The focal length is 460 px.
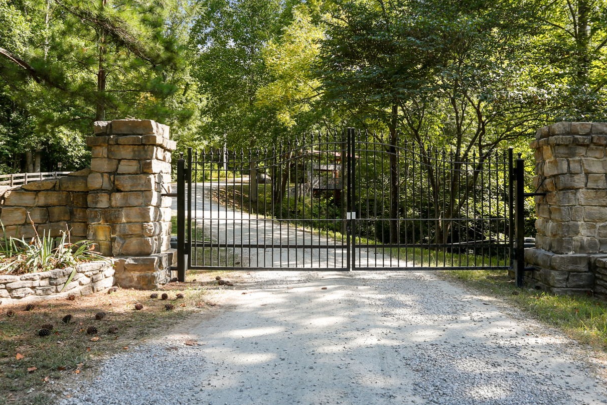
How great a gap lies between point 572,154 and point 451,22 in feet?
16.8

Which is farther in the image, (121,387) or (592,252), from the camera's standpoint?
(592,252)

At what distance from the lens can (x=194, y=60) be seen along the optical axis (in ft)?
73.1

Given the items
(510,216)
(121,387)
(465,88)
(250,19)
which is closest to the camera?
(121,387)

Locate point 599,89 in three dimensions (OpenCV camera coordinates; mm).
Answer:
(6485, -2480, 9790)

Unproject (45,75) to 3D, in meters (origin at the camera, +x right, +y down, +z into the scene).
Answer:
(-4.42, -2.19, 7.98)

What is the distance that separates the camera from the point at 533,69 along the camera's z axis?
10.9m

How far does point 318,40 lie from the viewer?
602 inches

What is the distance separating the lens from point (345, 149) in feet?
24.8

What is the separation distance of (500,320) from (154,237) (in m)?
4.59

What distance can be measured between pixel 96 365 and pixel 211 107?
65.2 ft

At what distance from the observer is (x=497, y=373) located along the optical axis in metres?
3.56

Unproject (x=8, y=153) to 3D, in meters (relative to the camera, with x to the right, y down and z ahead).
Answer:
(-12.87, -2.12, 20.31)

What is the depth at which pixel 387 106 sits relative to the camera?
11.8m

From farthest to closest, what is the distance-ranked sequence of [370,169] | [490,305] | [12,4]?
[12,4], [370,169], [490,305]

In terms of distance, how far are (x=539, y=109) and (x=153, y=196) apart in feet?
27.0

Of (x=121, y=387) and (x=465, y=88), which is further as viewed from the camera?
(x=465, y=88)

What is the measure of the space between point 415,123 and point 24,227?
10119 millimetres

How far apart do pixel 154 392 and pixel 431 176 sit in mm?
9236

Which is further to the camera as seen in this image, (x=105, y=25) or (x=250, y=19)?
(x=250, y=19)

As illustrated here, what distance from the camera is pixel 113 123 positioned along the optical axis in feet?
20.8

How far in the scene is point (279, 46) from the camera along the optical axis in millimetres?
16971

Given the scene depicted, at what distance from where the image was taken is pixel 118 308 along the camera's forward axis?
532 cm
